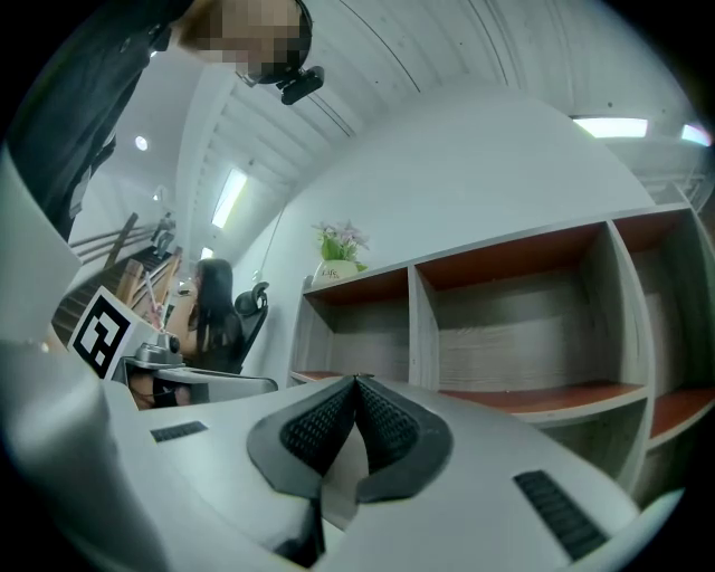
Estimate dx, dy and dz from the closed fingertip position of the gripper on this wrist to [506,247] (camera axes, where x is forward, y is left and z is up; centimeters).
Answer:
(7.5, -21.0, 10.8)

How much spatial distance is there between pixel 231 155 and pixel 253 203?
74.4 cm

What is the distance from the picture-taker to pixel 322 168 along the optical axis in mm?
1243

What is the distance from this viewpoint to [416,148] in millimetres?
562

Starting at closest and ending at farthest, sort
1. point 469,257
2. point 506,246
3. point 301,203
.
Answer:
point 506,246 → point 469,257 → point 301,203

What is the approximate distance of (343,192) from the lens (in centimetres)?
80.0

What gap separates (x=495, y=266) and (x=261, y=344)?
1000 millimetres

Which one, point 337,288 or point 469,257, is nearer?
point 469,257

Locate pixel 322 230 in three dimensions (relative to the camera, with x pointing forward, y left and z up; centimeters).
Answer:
(42.7, 9.3, 15.1)

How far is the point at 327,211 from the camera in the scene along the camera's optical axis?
824 mm

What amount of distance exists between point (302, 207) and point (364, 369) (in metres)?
1.168

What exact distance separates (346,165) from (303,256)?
25.55 inches

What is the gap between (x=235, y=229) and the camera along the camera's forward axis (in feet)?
7.968

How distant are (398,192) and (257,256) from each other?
4.880 ft

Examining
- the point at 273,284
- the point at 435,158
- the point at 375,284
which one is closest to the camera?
the point at 375,284

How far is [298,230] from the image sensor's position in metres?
0.997

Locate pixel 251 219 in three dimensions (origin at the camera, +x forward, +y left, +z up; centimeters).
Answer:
(227.5, 164.7, 106.8)

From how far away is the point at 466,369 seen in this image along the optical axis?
0.259 meters

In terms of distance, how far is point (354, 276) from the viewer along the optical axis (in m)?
0.334

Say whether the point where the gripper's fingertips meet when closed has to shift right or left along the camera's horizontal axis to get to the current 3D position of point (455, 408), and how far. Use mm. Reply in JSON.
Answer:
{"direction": "right", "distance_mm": 52}

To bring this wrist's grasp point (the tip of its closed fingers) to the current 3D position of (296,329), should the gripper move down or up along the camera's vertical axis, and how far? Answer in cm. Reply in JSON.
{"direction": "down", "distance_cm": 5.3}

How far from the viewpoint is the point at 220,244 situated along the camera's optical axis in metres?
2.742

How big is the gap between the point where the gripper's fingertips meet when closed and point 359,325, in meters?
0.352

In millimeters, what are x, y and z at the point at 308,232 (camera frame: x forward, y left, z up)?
(886, 268, 303)

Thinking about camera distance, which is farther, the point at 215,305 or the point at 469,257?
the point at 215,305

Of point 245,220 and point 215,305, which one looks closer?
point 215,305

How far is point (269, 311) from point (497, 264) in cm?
98.7
